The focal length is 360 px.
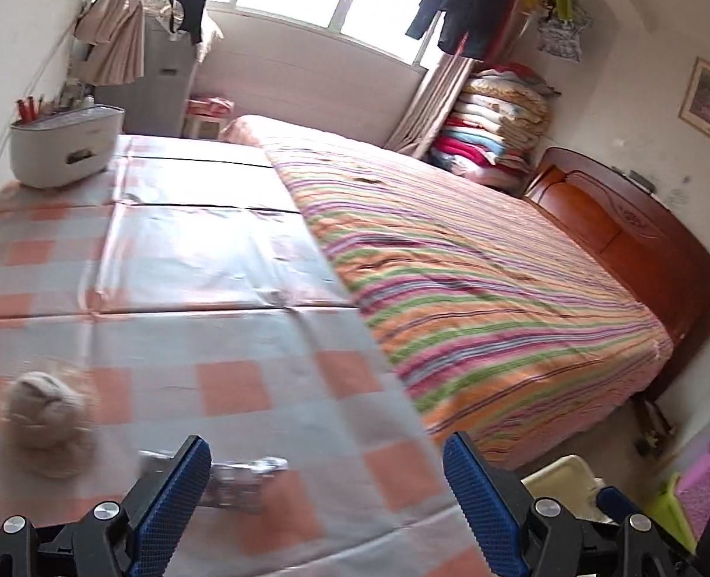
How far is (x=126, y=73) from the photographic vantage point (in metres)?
1.123

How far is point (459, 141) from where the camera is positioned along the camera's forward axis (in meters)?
2.548

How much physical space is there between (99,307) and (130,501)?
283 millimetres

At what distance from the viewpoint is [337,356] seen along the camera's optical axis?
1.139ft

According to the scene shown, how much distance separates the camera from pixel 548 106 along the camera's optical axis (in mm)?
2314

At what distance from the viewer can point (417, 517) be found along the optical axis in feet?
0.752

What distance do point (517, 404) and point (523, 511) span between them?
0.409 meters

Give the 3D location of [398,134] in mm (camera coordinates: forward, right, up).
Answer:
(2786, 375, 1295)

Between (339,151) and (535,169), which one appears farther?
(535,169)

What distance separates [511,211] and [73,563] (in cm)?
190.6

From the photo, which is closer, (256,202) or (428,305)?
(428,305)

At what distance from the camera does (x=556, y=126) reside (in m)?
2.278

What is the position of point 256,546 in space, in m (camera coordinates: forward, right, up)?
(0.172, -0.059, -0.158)

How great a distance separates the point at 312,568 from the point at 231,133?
4.794 feet

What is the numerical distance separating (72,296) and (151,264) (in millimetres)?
102

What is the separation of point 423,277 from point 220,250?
0.994ft

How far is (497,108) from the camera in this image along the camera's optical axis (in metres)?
2.285

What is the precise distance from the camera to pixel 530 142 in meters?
2.418

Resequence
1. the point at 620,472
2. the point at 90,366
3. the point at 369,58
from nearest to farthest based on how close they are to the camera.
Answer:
the point at 90,366, the point at 620,472, the point at 369,58

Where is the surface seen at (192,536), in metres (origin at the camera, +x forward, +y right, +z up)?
(0.161, -0.097, -0.147)

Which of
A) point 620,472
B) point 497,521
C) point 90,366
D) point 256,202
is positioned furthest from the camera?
point 620,472

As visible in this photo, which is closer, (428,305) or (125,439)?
(125,439)

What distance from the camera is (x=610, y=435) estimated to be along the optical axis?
1302 mm
